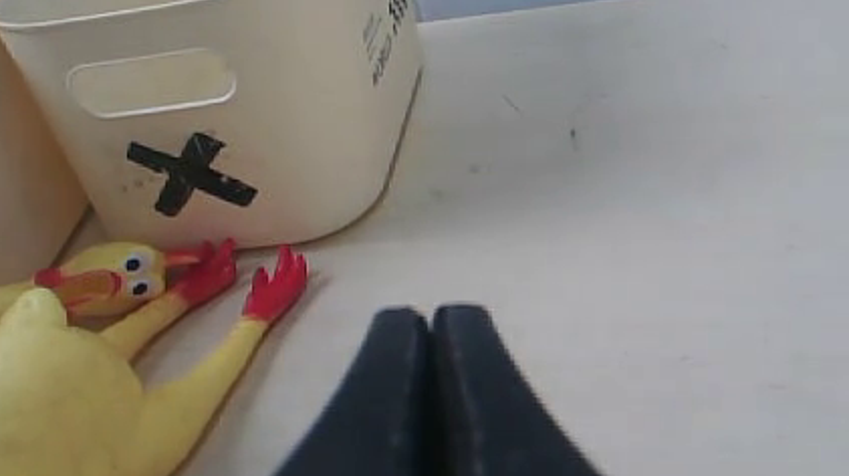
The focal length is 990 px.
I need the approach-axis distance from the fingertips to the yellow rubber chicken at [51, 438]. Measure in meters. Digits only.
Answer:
0.178
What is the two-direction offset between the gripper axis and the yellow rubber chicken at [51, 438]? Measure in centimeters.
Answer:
left 12.5 and down 14.8
